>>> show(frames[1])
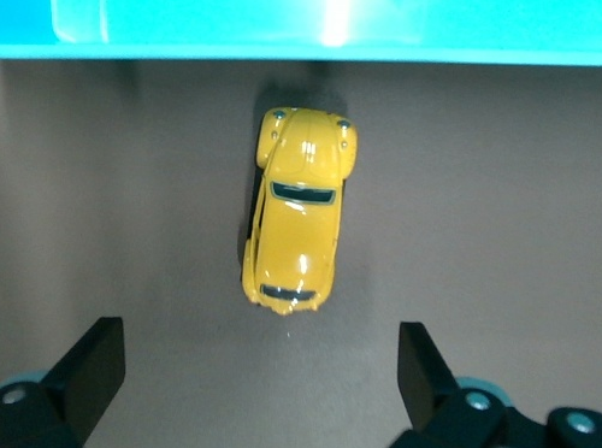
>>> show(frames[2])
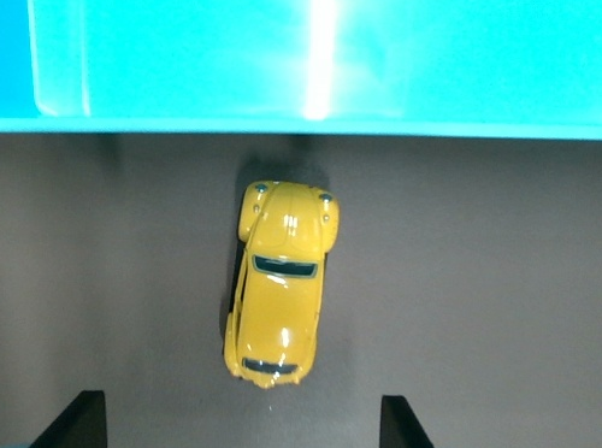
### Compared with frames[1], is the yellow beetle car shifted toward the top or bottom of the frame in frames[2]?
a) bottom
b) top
a) bottom

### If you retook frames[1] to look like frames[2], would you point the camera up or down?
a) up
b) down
a) up

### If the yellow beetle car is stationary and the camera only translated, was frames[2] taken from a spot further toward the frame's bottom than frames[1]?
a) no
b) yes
a) no

